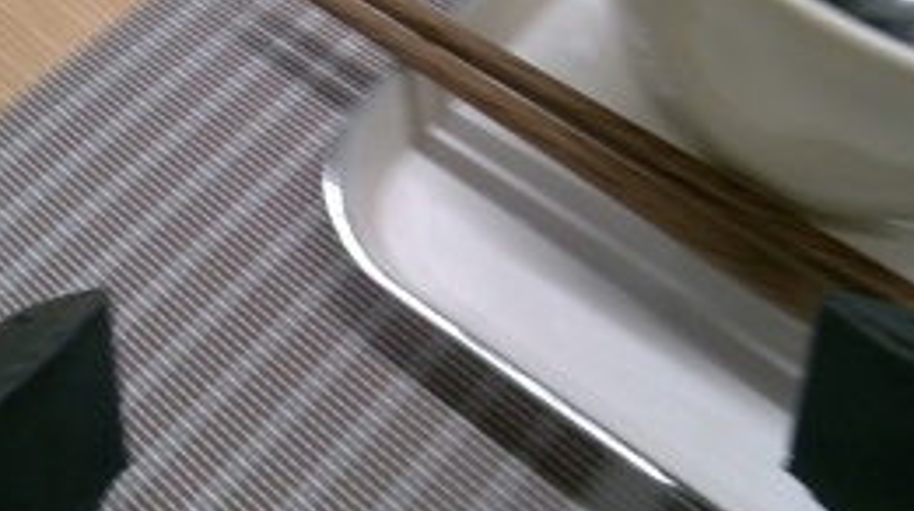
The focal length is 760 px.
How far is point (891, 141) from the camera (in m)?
0.101
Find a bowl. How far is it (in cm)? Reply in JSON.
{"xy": [891, 134], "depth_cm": 10.0}
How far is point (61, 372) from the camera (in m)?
0.076
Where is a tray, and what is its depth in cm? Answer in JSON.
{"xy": [628, 334], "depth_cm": 14.5}
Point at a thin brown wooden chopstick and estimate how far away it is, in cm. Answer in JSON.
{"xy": [702, 204], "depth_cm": 13.3}
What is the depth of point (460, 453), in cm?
13.8
